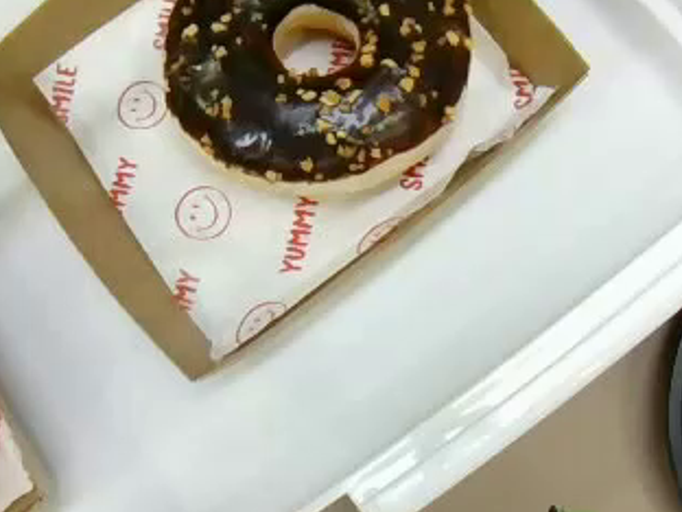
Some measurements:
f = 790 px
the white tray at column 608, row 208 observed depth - 9.2 inches
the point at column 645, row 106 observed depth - 9.3 inches
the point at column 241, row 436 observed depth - 9.2 inches
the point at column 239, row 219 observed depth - 9.6 inches
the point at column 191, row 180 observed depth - 9.8 inches
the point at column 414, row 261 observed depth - 9.4 inches
